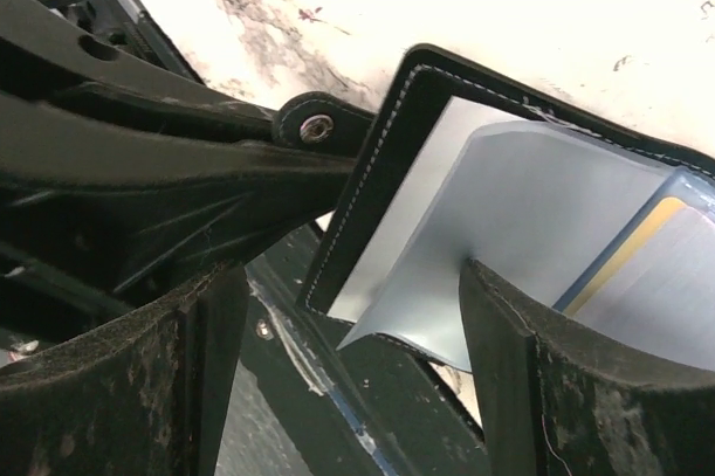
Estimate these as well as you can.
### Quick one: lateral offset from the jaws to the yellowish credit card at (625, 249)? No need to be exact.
7 centimetres to the right.

